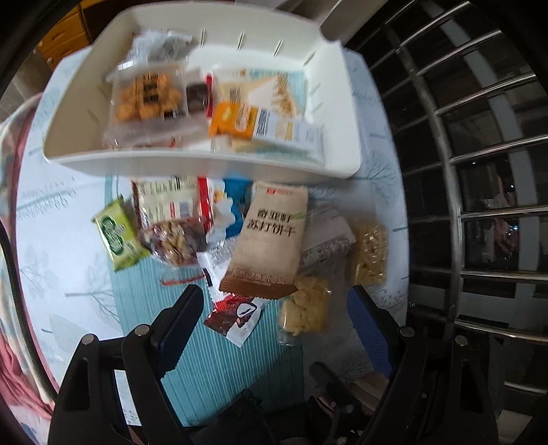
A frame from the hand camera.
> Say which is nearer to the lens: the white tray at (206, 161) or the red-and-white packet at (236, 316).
the white tray
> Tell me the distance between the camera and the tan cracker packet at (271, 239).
0.194 m
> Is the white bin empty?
No, there are several packets inside it.
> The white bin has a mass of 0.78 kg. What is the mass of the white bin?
0.78 kg
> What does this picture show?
A black two-fingered gripper is held over assorted small packets on a leaf-patterned cloth, next to a white bin with more packets in it.
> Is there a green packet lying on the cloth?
Yes, a green packet is lying on the left side of the cloth.
